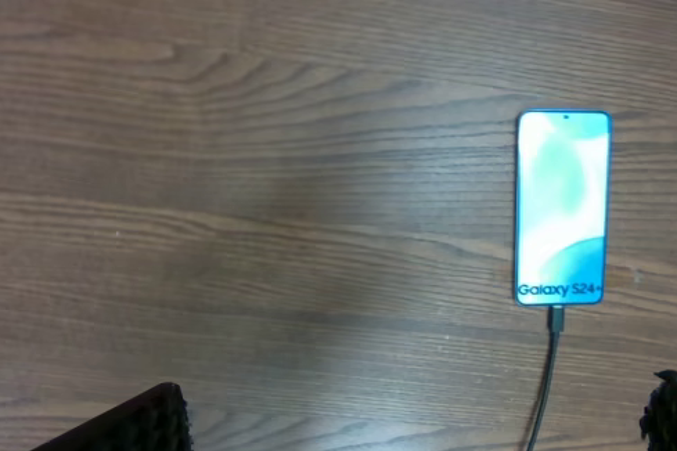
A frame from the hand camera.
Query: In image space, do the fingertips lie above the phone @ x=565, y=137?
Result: No.
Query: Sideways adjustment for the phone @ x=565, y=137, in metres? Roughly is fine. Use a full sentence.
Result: The sideways correction needed to align the end effector with the phone @ x=565, y=137 is 0.13 m to the right.
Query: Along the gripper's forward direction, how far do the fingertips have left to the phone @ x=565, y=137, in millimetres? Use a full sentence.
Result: The remaining forward travel before the fingers are even with the phone @ x=565, y=137 is 288 mm.
